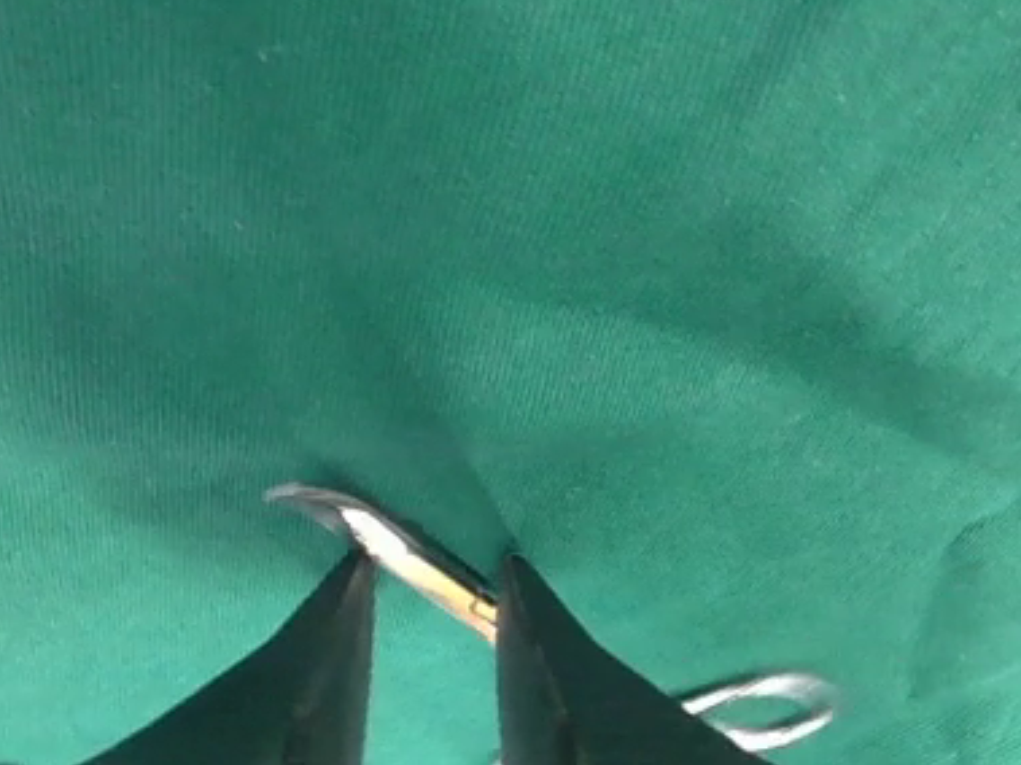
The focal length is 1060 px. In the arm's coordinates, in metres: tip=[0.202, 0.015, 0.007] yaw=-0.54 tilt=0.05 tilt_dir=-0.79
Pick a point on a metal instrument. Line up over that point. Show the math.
Metal instrument: pixel (418, 561)
Going straight down, the gripper lands at: (432, 578)
Error right in the image ≈ -0.002 m
Error up in the image ≈ 0.008 m
Image right, in the arm's axes = (cos(yaw), sin(yaw)) = (cos(-0.54), sin(-0.54)) = (0.858, -0.514)
Image up, in the arm's axes = (-sin(yaw), cos(yaw)) = (0.514, 0.858)
Move = error right × image right + error up × image up = -0.002 × (0.858, -0.514) + 0.008 × (0.514, 0.858) = (0.002, 0.008) m
New position = tip + move = (0.202, 0.015) + (0.002, 0.008) = (0.204, 0.023) m
Length of the move = √(0.002² + 0.008²) = 0.008 m
Lined up to begin with (within 0.02 m)? 0.008 < 0.02, so yes
